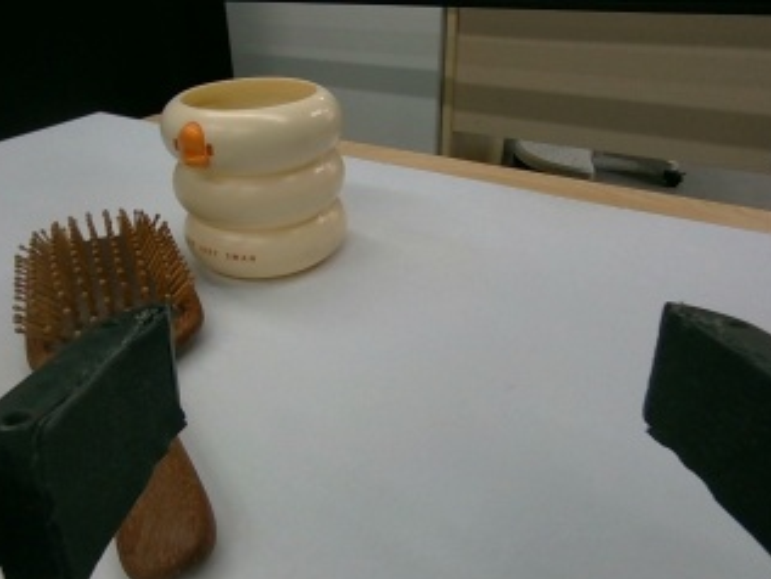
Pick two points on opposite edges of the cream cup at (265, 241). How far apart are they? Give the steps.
Actual size: about 9.2 cm
Endpoints: (191, 249), (344, 234)
Size in the image = sqrt((344 - 191)^2 + (249 - 234)^2) = 154 px
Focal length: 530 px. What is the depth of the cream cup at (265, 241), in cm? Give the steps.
Depth = focal length * actual size / size in the image = 530 * 9.2 / 154 = 31.7 cm
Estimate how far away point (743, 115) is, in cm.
117.0
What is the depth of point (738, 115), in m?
1.175
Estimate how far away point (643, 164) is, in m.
1.959
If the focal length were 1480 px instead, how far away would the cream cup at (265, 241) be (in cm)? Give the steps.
Depth = focal length * actual size / size in the image = 1480 * 9.2 / 154 = 88.4 cm
